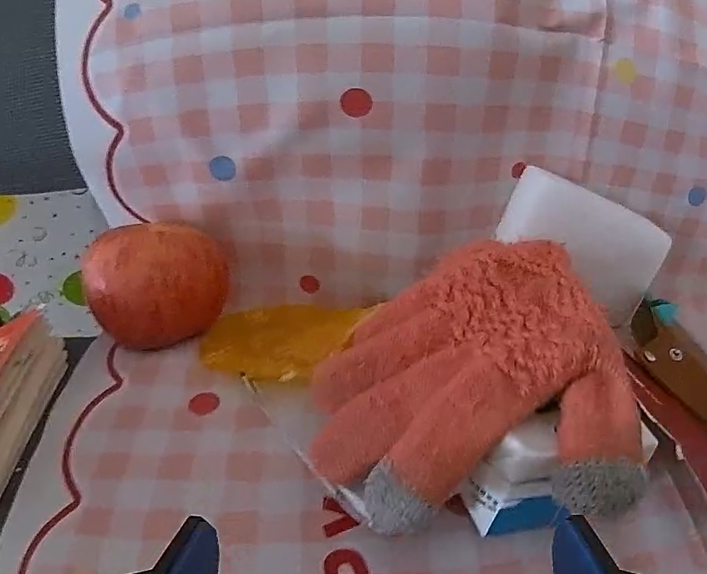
- between the spot at (241, 185) and the spot at (389, 505) which is further from camera
Return JSON.
- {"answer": "spot at (241, 185)"}
- The spot at (673, 375) and the spot at (614, 437): which one is nearer to the camera? Return JSON.
- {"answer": "spot at (614, 437)"}
- Now find how far the spot at (389, 505) is from the spot at (614, 437). Use cm. Return JSON.
- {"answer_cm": 7.7}
- Where along the depth axis is the spot at (292, 235), counting from the camera? Use cm. Return JSON.
- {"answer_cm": 29.1}
- Is the spot at (349, 236) at less than 70 cm from the camera? Return JSON.
- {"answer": true}
